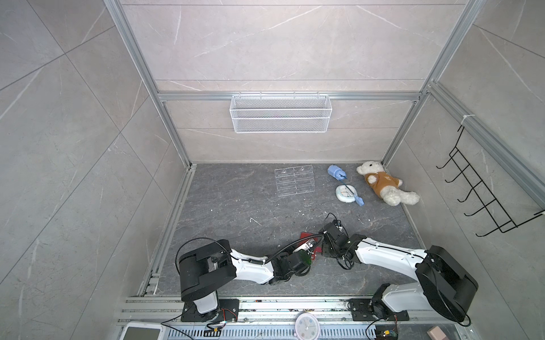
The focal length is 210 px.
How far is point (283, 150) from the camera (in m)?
1.200
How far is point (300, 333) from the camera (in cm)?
68.7
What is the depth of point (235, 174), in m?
1.187
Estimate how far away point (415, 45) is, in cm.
79.8
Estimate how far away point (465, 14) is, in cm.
71.5
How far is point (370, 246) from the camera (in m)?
0.578
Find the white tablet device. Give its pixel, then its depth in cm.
(136, 330), 67.4 cm
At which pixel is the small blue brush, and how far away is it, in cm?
(359, 200), 100.8 cm
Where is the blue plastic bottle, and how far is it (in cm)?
(337, 172), 110.5 cm
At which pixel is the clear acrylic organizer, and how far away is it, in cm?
(297, 180), 110.1 cm
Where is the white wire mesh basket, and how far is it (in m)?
(249, 117), 0.956 m
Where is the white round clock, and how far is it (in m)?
(307, 325), 0.702 m
